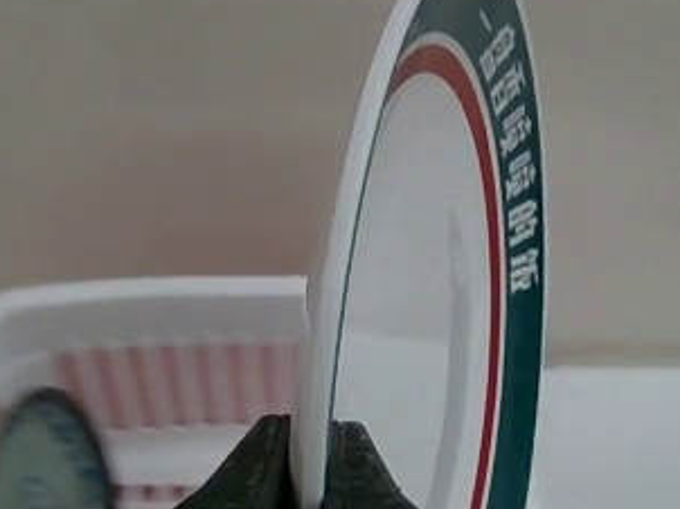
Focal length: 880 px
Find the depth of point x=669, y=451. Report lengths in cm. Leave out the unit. 60.3
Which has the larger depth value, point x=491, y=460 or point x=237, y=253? point x=237, y=253
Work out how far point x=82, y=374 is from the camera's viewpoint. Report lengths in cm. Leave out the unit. 53.2
